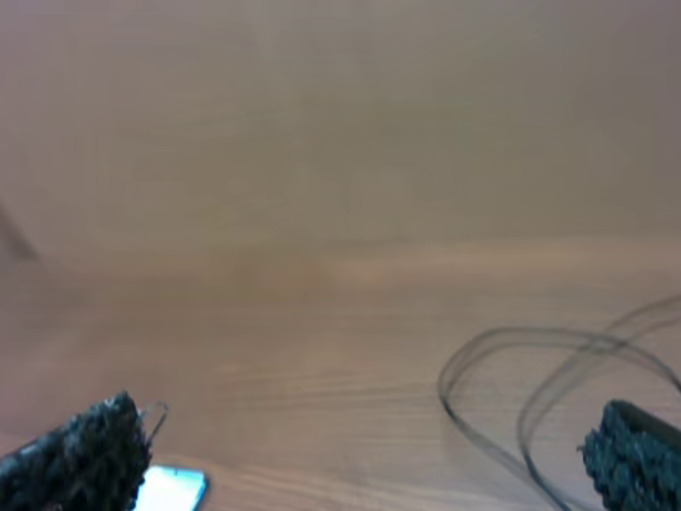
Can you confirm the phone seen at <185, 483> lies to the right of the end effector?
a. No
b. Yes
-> a. No
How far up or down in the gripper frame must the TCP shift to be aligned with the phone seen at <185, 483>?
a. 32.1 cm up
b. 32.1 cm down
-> b. 32.1 cm down
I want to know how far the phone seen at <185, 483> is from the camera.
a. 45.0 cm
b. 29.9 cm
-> a. 45.0 cm
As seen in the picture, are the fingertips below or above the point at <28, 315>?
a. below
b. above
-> a. below
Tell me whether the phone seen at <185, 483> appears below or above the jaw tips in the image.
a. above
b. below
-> b. below
